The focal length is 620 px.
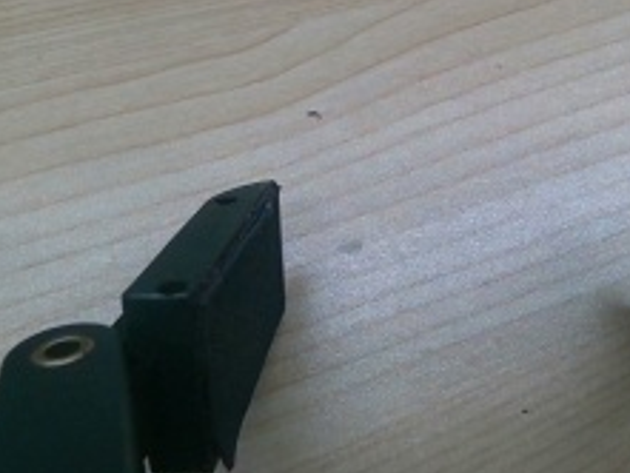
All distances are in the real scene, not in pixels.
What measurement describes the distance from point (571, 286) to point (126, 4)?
0.387 ft

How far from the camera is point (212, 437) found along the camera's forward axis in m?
0.07

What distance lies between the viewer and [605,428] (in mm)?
99

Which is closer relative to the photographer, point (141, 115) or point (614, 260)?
point (614, 260)

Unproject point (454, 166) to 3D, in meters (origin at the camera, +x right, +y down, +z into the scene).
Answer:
(0.028, -0.014, 0.122)

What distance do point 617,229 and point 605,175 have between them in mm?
12

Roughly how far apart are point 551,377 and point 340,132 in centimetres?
6.3

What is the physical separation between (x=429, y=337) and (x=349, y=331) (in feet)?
0.05

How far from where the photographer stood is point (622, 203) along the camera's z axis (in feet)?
0.38

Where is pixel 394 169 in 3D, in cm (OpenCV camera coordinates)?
(1.6, -1.4, 12.3)

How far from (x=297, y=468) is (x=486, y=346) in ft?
0.12

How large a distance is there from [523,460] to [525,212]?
1.78 inches

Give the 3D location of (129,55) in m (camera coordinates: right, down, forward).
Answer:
(-0.041, -0.040, 0.142)

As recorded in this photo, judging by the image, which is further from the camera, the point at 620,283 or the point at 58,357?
the point at 620,283

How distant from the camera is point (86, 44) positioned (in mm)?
144

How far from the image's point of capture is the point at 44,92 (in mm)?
140

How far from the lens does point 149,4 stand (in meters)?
0.15

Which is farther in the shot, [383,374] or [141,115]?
[141,115]

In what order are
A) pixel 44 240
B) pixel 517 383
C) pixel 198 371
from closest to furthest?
pixel 198 371
pixel 517 383
pixel 44 240

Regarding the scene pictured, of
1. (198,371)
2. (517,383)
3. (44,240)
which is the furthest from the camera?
(44,240)

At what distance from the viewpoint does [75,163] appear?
5.16 inches

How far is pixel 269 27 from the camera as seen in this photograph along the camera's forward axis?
14.2cm

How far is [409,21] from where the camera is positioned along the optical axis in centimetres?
13.9
